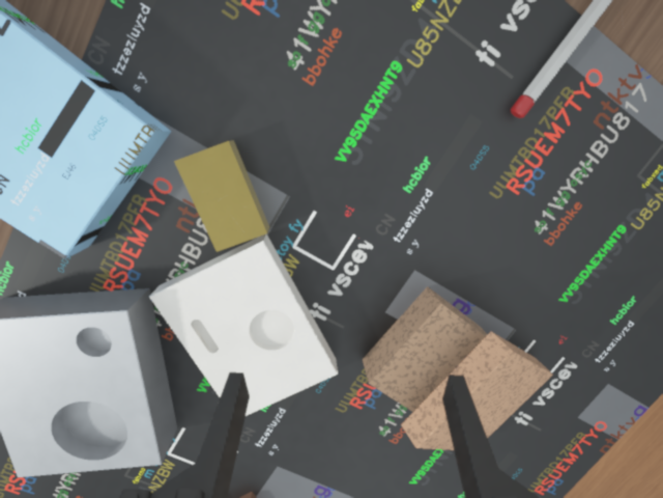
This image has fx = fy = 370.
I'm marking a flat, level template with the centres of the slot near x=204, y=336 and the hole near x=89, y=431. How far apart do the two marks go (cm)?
8.1 centimeters
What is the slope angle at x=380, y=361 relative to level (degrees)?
89 degrees
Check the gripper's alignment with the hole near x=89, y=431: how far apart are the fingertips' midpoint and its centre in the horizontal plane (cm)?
15.3 centimeters
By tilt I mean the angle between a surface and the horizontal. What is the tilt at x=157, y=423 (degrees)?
89 degrees
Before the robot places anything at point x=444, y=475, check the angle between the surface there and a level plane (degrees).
0 degrees
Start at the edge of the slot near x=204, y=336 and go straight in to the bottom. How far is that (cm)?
0.3 centimeters
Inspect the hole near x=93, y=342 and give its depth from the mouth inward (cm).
0.6 centimeters
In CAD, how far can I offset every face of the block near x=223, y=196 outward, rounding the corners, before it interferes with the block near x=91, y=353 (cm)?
5.0 centimeters
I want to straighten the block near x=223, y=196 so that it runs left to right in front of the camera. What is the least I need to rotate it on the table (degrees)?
71 degrees
